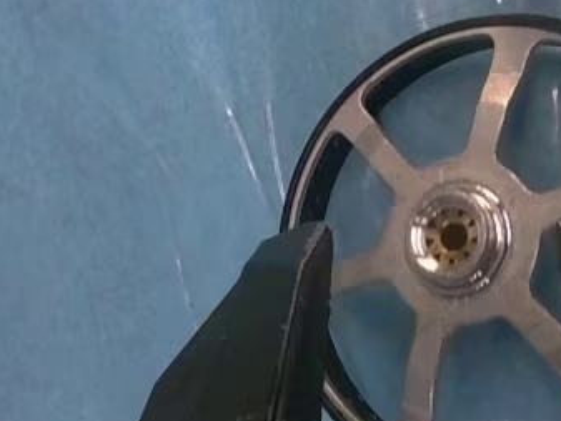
Of the pair the spot at column 175, row 0 and the spoked rotor seen at column 506, row 253, the one farther out is the spot at column 175, row 0.
Looking at the spot at column 500, row 307 and the spot at column 215, row 72, the camera sits closer to the spot at column 500, row 307.
Between the spot at column 180, row 252 and the spot at column 235, row 363, the one closer to the camera is the spot at column 235, row 363.
The spot at column 192, row 356 is at a depth of 7 cm.
The distance separating the spot at column 395, row 140 and the spoked rotor seen at column 506, row 253 is roughly 3 cm.
The spot at column 395, row 140 appears at a camera distance of 14 cm.
